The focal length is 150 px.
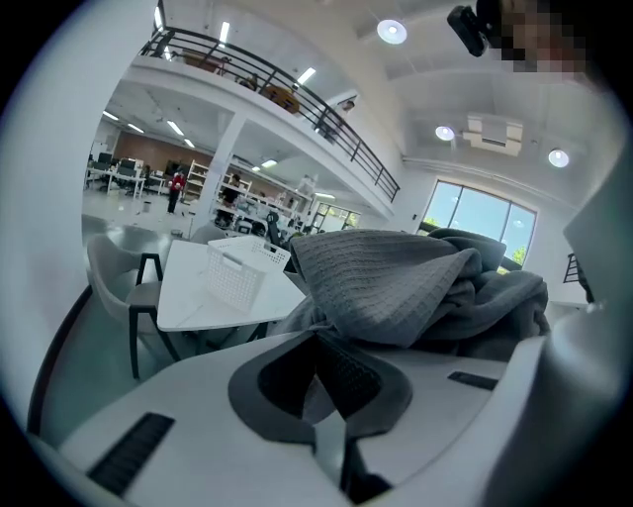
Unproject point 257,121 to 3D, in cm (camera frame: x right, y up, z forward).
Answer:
(-102.0, 238.4, 203.2)

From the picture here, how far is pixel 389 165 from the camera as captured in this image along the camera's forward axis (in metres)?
4.429

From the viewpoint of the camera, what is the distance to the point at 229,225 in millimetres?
2724

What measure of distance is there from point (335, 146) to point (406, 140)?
10.307ft

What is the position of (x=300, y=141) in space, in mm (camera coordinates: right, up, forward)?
(-298, 2293, 2569)

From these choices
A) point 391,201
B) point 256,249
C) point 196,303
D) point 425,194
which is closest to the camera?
point 196,303

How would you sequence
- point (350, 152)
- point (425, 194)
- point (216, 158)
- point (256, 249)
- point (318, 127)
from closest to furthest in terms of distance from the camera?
1. point (256, 249)
2. point (216, 158)
3. point (318, 127)
4. point (350, 152)
5. point (425, 194)

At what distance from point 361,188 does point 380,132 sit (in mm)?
2120

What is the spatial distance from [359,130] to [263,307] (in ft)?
15.846

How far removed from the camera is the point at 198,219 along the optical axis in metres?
2.245

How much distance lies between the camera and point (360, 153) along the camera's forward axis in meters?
3.684

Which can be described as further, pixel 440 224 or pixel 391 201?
pixel 391 201

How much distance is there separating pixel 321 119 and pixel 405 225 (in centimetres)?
425.2

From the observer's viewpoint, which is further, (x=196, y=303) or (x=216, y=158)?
(x=216, y=158)

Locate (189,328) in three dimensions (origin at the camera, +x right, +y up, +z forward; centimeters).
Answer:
(-38.9, -22.7, 35.4)

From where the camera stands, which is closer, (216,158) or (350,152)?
(216,158)

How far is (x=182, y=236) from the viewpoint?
234.6 centimetres

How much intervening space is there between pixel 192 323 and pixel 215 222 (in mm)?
2761

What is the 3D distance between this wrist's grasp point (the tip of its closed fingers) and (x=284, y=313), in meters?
0.590

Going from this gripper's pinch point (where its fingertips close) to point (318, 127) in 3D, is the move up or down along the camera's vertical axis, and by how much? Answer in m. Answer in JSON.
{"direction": "up", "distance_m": 2.933}

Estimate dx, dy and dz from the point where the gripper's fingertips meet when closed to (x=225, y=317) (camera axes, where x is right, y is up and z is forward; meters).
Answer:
(-0.330, -0.170, 0.355)

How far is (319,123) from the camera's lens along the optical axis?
272.2cm

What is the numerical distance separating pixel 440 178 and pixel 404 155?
160.2cm

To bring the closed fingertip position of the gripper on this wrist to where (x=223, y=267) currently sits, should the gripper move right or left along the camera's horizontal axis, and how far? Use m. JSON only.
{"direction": "left", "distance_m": 0.336}

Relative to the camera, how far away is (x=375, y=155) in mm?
3827

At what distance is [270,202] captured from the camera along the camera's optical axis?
2.878 m

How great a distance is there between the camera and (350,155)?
3.476 m
